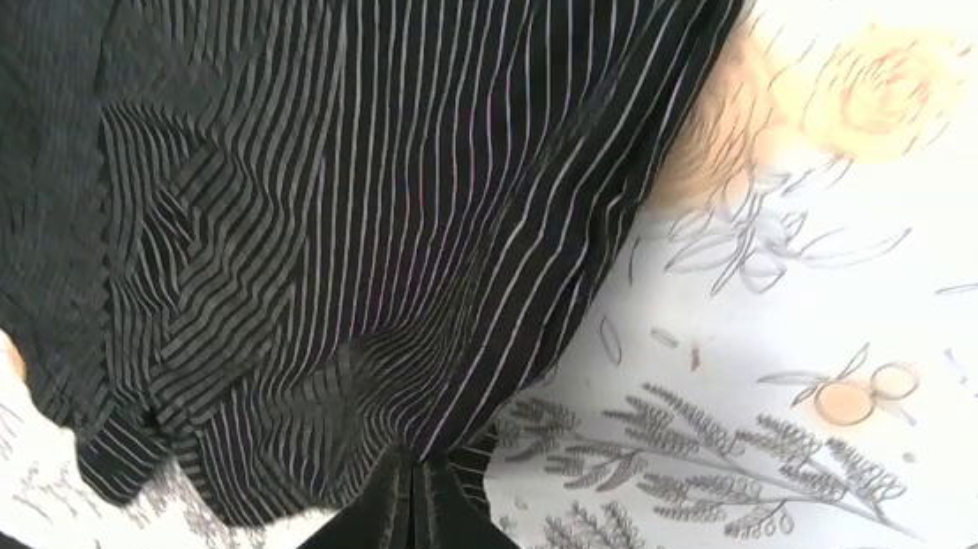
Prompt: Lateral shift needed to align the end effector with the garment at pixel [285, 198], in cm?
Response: 4.1 left

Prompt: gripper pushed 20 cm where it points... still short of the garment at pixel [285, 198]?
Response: No.

